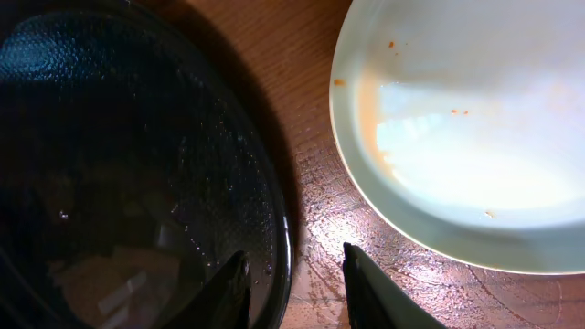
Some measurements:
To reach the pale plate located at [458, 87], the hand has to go right.
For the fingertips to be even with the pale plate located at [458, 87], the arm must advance 3.6 inches.
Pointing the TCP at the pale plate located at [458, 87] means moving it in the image up.
